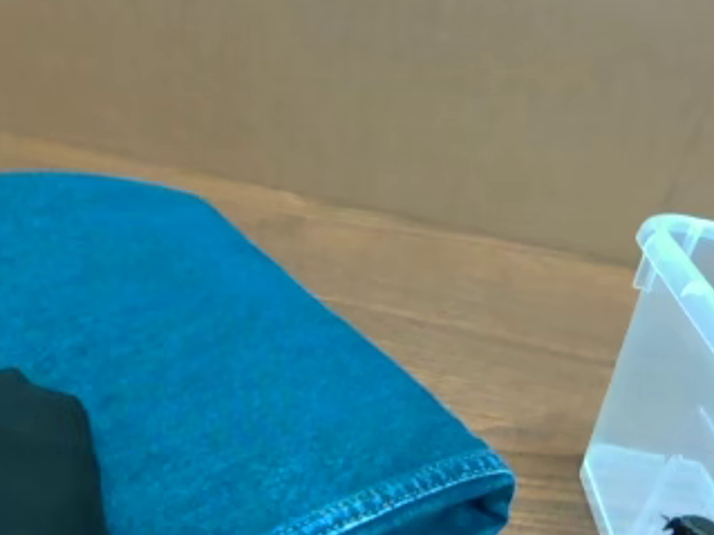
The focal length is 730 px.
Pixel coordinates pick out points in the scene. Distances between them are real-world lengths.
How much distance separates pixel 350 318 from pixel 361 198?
187 millimetres

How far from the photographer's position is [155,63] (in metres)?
0.588

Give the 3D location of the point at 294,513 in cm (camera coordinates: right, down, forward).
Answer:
(-2.2, 8.4, 24.6)

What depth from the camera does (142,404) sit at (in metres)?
0.280

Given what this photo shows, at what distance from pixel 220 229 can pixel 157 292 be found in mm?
78

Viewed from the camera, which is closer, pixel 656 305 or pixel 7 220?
pixel 656 305

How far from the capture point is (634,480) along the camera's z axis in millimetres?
325

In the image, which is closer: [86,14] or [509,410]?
[509,410]

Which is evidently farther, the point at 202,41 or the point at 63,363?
the point at 202,41

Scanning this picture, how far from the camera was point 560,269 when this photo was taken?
60.3 centimetres

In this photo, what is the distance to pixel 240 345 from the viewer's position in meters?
0.319

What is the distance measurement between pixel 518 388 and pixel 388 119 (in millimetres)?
259

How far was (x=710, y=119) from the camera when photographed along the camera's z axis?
588 millimetres

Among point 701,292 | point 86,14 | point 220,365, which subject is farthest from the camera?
point 86,14

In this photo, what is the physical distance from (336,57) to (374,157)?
0.088 metres

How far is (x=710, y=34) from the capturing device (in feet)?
1.840

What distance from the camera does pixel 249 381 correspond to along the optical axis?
29.8 centimetres

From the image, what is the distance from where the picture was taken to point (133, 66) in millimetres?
590

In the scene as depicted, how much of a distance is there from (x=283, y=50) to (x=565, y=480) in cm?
38.4

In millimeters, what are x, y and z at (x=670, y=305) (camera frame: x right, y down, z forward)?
(125, 15, 298)

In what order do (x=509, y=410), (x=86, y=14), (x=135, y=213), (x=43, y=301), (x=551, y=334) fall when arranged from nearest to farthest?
1. (x=43, y=301)
2. (x=135, y=213)
3. (x=509, y=410)
4. (x=551, y=334)
5. (x=86, y=14)

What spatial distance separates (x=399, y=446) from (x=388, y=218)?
361mm

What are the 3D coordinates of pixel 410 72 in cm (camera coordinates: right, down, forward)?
(4.2, -15.3, 58.1)
